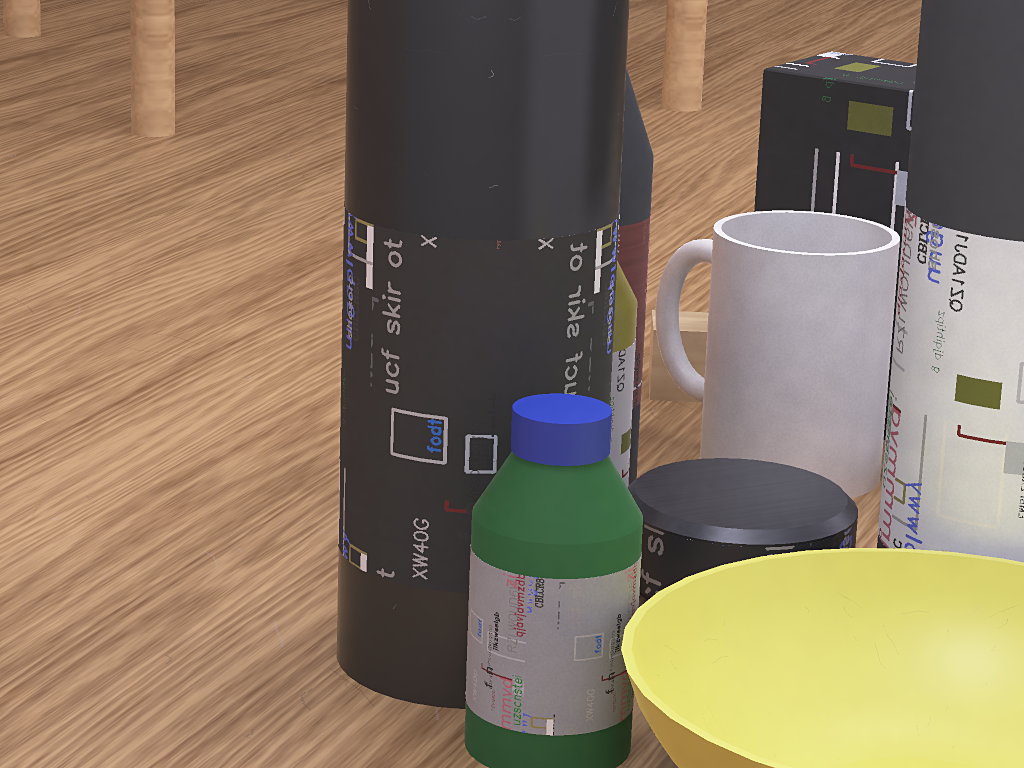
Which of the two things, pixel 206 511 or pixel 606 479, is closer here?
pixel 606 479

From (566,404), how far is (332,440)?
0.32 m

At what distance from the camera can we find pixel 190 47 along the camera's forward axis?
6.480 feet

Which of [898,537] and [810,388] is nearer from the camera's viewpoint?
[898,537]

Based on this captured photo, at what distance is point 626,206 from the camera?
97.9 centimetres

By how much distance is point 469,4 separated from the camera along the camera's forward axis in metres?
0.77

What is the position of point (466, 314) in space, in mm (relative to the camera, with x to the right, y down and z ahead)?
(-14, -21, 793)

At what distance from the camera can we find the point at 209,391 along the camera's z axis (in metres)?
1.15

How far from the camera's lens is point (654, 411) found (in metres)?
1.14

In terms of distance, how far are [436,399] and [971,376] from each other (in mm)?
172

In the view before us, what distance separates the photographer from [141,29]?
1.64 meters

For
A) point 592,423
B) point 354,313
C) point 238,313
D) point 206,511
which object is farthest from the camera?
point 238,313

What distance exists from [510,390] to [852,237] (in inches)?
12.04

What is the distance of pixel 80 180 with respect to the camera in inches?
60.32

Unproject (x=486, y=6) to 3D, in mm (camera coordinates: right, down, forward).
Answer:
(-8, -112, 766)

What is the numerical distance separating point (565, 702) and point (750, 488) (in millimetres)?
187

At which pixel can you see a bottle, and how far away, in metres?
(552, 595), 0.767 metres

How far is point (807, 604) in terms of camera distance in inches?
32.59
